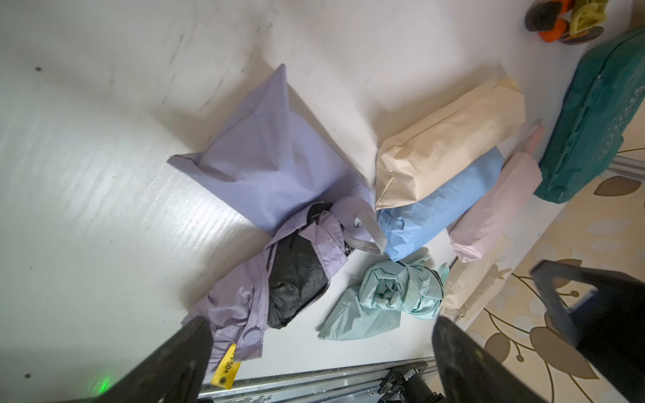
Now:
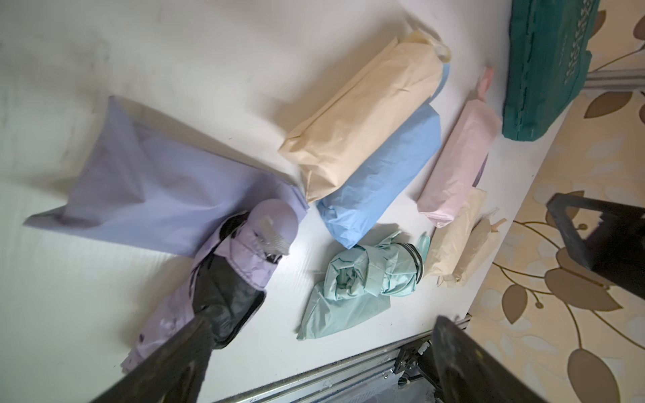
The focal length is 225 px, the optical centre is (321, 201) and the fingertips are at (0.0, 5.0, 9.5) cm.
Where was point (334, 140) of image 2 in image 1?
[432, 157]
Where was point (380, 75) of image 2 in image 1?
[478, 109]
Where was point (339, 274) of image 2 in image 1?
[379, 284]
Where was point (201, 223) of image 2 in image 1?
[292, 204]
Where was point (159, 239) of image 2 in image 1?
[259, 208]
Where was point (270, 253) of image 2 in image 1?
[349, 248]
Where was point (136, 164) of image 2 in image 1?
[281, 133]
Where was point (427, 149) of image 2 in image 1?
[484, 187]
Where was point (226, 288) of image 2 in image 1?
[304, 272]
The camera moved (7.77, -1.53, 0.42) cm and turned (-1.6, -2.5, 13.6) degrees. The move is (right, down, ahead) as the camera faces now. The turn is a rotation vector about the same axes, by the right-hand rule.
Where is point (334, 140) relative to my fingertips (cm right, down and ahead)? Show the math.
Same point in image 1: (432, 157)
Lens distortion: small
With the camera's turn undone = (432, 157) rotated by (1.6, 2.5, -13.6) degrees = (431, 123)
Parallax in x = 431 - 334 = 97 px
Pixels from centre = 431 - 321 = 110 px
Depth = (focal length × move right - pixels from centre × move ahead) / parallax = (225 × 7.77 - 110 × 0.42) / 97 = (1748.25 - 46.2) / 97 = 1702.05 / 97 = 17.5 cm
Right of the camera ≈ 1.1 cm
Down from the camera ≈ -4.4 cm
From the fingertips = (right, down, depth) - fingertips = (1.1, -4.4, 17.5) - (0.0, 5.0, 9.5) = (1.1, -9.4, 8.0) cm
If I closed now, would that point be between the fingertips? no
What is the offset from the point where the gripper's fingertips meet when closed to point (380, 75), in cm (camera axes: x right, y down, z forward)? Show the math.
Same point in image 1: (478, 109)
Lens distortion: small
With the camera's turn undone = (478, 109) rotated by (1.6, 2.5, -13.6) degrees = (467, 61)
Parallax in x = 467 - 380 = 87 px
Pixels from centre = 467 - 321 = 146 px
Depth = (focal length × move right - pixels from centre × move ahead) / parallax = (225 × 7.77 - 146 × 0.42) / 87 = (1748.25 - 61.32) / 87 = 1686.93 / 87 = 19.4 cm
Right of the camera ≈ 5.1 cm
Down from the camera ≈ -10.2 cm
From the fingertips = (right, down, depth) - fingertips = (5.1, -10.2, 19.4) - (0.0, 5.0, 9.5) = (5.1, -15.2, 9.9) cm
If I closed now, would that point be between the fingertips? no
